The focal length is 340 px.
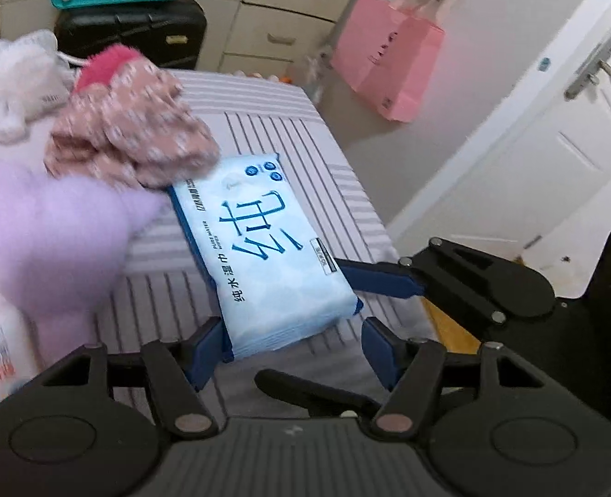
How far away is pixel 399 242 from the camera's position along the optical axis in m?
1.010

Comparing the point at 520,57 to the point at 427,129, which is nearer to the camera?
the point at 520,57

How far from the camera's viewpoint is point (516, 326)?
0.148m

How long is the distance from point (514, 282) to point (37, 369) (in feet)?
0.764

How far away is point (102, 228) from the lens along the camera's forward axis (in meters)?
0.133

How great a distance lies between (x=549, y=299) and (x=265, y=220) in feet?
0.546

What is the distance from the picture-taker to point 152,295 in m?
0.159

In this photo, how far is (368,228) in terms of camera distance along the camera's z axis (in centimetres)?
25.4

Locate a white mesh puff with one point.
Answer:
[8,84]

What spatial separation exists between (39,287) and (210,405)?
9.2 cm

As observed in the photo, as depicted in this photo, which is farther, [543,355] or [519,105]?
[519,105]

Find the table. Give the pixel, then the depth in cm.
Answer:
(288, 144), 26.8 cm

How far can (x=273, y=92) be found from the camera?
1.000 ft

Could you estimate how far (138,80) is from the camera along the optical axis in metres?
0.133

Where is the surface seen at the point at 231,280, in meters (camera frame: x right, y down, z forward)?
(-0.036, 0.016, 0.165)

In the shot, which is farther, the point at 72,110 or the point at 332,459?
the point at 72,110

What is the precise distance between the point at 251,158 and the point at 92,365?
164 millimetres

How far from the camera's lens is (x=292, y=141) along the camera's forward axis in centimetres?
27.2

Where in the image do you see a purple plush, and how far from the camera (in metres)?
(49, 236), 0.114 metres

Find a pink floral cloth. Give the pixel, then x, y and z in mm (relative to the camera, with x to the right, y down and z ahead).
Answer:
(132, 135), at (-79, -52, 136)

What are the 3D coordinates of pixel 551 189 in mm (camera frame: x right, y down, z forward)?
(836, -195, 934)
